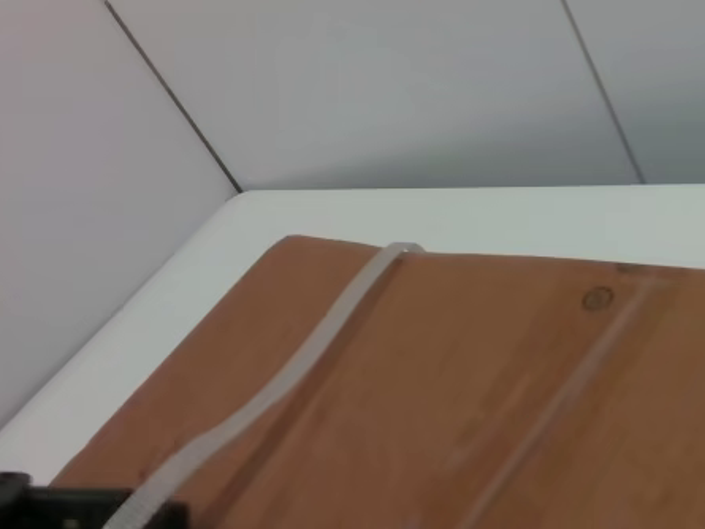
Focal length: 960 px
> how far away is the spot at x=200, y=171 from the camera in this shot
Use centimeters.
Its depth is about 101.9 cm.
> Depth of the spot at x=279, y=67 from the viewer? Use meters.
The camera is 0.844 m from the spot at x=279, y=67.
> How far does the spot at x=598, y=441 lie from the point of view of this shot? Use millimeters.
It's roughly 278 mm from the lens.
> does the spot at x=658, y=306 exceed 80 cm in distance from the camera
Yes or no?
no
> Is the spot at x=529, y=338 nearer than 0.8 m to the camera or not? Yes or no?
yes
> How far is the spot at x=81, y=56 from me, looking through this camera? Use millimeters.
About 922 mm from the camera.
